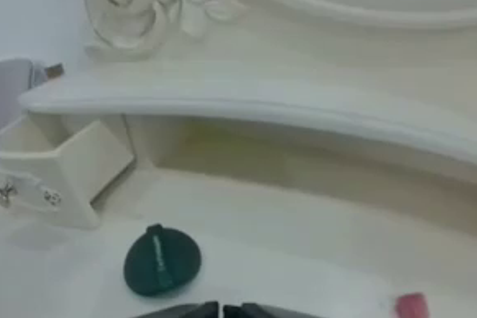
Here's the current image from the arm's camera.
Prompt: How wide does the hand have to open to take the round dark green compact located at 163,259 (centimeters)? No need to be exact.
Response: I'd say 5 centimeters.

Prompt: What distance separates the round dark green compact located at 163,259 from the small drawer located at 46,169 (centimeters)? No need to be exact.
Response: Around 11 centimeters, point to point.

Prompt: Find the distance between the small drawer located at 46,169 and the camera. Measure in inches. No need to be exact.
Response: Maybe 6 inches.

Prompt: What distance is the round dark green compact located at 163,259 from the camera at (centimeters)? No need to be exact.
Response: The camera is 16 centimeters from the round dark green compact located at 163,259.

